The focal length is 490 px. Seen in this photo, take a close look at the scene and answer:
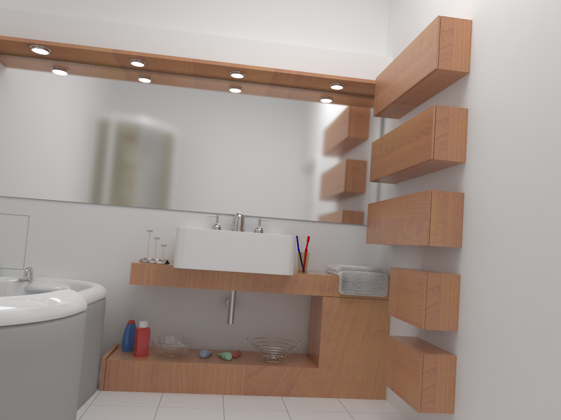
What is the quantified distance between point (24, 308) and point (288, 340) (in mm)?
1985

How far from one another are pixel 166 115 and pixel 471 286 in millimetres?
2114

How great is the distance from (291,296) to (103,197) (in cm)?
136

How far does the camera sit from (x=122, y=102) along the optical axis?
311cm

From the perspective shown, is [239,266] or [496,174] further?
[239,266]

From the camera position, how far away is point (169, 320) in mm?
3078

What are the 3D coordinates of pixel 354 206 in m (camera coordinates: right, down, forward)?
(0.50, -0.02, 3.27)

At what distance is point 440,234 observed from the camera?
6.96 feet

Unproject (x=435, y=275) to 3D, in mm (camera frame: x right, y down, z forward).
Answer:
(671, 284, 2107)

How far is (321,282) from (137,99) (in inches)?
65.0

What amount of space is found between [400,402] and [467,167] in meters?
1.35

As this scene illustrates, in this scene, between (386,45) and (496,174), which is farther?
(386,45)

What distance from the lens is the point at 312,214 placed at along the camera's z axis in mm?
3233

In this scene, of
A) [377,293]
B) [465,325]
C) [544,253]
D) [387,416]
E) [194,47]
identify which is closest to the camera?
[544,253]

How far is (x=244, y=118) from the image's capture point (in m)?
3.21

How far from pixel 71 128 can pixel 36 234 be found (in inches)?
27.4

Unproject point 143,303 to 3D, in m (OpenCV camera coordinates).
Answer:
(-0.86, 0.59, 3.06)

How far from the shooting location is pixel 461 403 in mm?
2035

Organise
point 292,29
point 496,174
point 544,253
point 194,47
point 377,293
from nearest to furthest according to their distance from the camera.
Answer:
point 544,253 → point 496,174 → point 377,293 → point 194,47 → point 292,29

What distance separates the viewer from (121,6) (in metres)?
3.16

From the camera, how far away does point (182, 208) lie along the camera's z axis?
3.12m

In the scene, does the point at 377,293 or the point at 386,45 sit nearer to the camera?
the point at 377,293

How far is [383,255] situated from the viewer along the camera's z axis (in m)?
3.11
